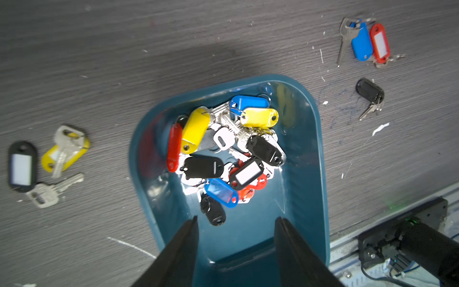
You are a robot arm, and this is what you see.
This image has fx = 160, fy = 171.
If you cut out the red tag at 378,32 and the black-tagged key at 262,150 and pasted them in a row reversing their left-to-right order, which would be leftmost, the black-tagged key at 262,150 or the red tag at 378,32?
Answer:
the red tag
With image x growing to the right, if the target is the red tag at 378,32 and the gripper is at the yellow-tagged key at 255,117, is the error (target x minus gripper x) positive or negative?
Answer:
positive
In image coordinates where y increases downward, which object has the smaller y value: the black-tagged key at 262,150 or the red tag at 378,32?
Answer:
the red tag
